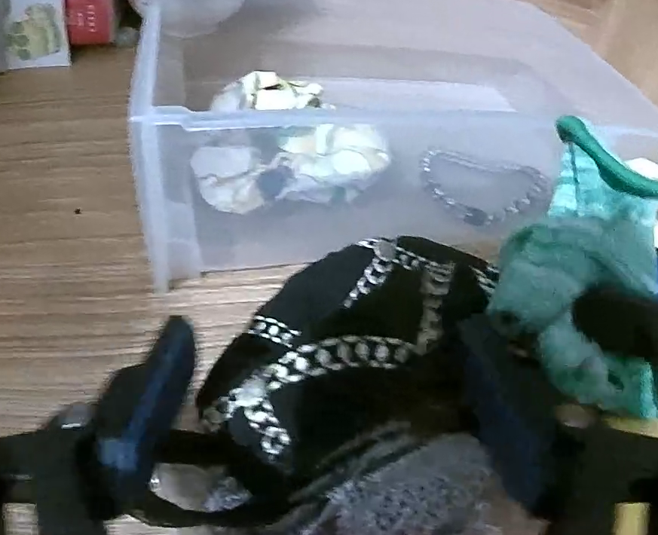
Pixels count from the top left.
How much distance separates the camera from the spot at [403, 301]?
156 mm

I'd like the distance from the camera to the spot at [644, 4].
359 mm

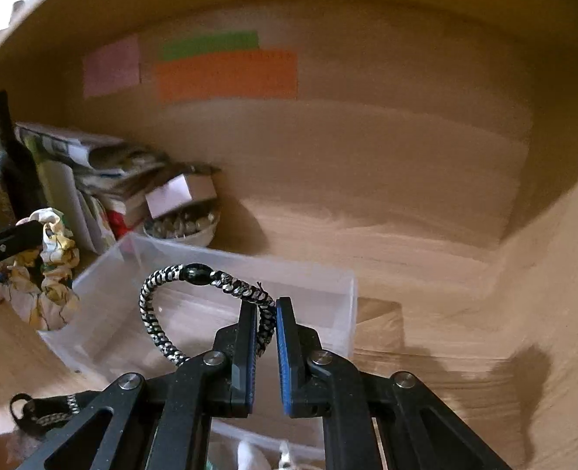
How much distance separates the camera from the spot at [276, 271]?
250 mm

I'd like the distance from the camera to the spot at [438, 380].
211 mm

